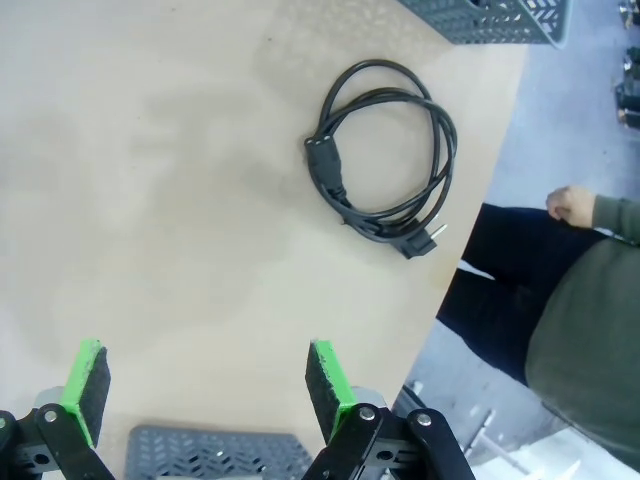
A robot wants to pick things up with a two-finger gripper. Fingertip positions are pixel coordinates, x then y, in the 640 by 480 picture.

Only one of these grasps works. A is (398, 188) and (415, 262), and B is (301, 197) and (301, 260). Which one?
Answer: A

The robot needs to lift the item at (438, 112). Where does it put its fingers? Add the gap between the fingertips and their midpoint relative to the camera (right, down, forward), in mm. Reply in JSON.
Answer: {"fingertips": [[380, 247], [388, 193]], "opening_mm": 54, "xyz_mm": [62, -25, 346]}

